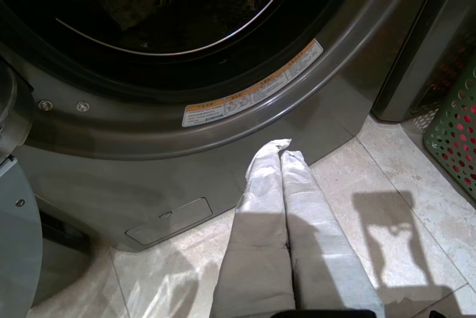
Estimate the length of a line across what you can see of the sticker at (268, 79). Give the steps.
Physical size ≈ 23.9 cm
Endpoints: (182, 125), (321, 52)
Size in the image = √((321 - 182)² + (125 - 52)²) = 157 px
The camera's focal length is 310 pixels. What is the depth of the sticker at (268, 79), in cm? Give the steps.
Distance from the camera = focal length · physical size / size in the image = 310 · 23.9 / 157 = 47.2 cm
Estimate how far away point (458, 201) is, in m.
0.720
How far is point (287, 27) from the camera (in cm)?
46.0
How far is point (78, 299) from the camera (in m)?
0.655
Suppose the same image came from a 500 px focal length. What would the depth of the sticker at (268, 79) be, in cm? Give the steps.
Distance from the camera = focal length · physical size / size in the image = 500 · 23.9 / 157 = 76.1 cm
